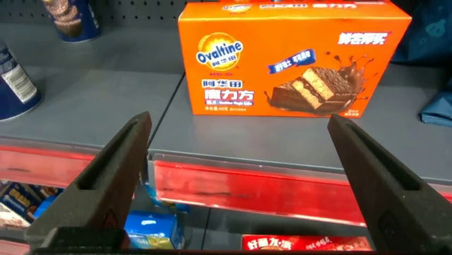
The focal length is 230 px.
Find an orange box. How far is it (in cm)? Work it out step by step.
Pixel: (287, 59)
Endpoints: (183, 59), (389, 59)
Size in pixels = 389 - 183 = 206 px
Physical size: about 19.8 cm
Distance = focal length * physical size / size in pixels = 230 * 19.8 / 206 = 22.1 cm
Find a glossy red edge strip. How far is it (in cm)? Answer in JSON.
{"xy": [270, 193], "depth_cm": 22.8}
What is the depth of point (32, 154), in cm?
25.4
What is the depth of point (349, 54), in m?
0.217
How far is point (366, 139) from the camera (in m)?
0.098
